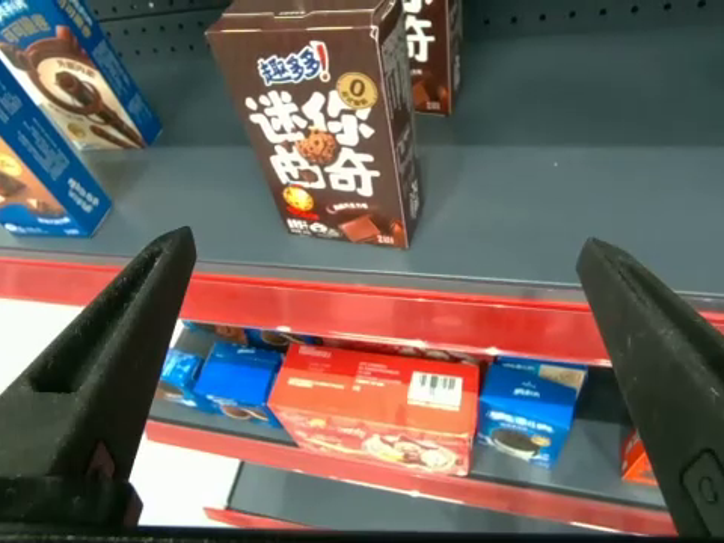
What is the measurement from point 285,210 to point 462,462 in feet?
1.317

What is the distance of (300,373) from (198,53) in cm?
39.4

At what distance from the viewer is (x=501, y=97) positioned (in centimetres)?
41.3

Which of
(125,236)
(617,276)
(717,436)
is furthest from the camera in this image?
(125,236)

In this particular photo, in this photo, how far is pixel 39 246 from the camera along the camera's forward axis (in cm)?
39.4

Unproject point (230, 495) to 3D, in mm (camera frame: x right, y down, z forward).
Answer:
(-300, 508, 1096)

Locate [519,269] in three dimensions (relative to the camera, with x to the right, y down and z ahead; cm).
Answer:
(9.6, -0.1, 30.3)

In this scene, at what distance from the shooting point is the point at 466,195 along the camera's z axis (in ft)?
1.152

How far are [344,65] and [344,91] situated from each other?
0.014 metres

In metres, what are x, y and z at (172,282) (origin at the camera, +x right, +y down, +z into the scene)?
(-0.044, 0.003, 0.112)

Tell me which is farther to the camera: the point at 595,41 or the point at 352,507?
the point at 352,507

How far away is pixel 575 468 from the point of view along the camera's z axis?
2.045 ft

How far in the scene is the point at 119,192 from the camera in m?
0.425

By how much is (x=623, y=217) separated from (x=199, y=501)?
114.9 centimetres

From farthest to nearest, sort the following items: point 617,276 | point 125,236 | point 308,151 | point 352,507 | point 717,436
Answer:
point 352,507
point 125,236
point 308,151
point 617,276
point 717,436

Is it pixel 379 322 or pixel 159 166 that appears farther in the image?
pixel 159 166

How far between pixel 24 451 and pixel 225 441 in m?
0.727

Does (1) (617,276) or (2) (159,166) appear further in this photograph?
(2) (159,166)

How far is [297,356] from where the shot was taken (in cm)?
60.7

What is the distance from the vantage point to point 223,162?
0.425 meters

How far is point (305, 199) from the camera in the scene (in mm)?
318

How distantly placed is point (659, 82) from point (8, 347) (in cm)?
193.8

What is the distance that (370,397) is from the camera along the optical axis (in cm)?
56.0
